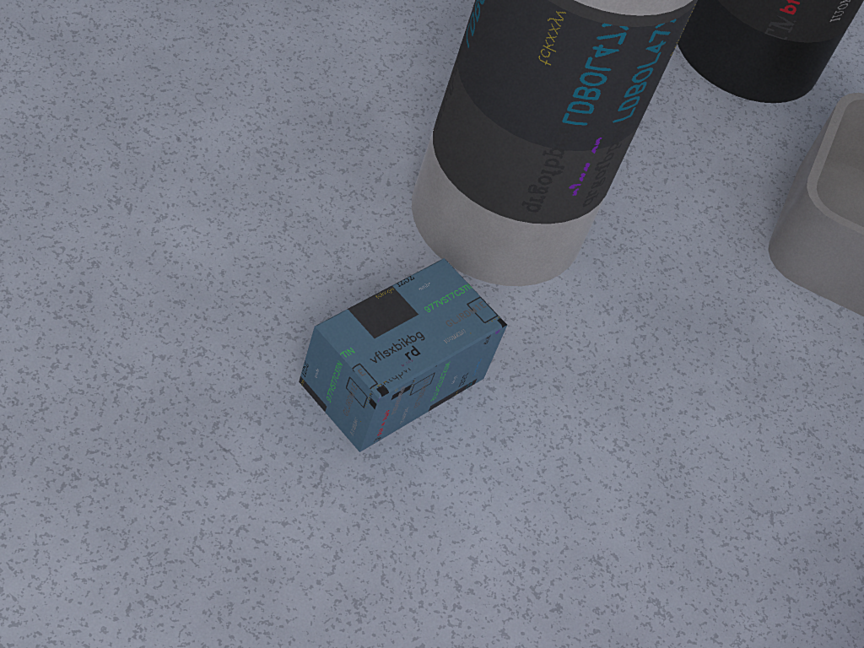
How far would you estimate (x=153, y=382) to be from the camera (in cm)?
58.5

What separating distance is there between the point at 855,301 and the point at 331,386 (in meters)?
0.247

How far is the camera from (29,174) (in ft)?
2.073

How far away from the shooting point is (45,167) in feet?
2.087

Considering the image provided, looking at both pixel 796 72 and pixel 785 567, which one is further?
pixel 796 72

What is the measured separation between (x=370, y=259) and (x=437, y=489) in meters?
0.110

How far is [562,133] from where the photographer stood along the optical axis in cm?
58.4

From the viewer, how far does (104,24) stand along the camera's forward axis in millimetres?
693

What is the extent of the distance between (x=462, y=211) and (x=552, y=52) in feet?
0.310

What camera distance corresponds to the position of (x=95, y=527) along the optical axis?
54.4cm

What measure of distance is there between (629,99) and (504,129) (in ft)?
0.158

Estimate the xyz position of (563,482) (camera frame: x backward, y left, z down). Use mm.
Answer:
(-600, -50, 60)

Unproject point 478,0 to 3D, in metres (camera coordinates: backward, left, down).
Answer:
(-0.581, -0.017, -0.119)

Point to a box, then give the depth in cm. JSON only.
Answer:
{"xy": [401, 353], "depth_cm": 57.3}

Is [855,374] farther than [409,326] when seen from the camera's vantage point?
Yes

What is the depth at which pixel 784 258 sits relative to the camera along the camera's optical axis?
2.264 feet

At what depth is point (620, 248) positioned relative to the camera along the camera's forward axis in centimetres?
68.2

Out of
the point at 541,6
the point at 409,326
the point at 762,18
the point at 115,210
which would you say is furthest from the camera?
the point at 762,18
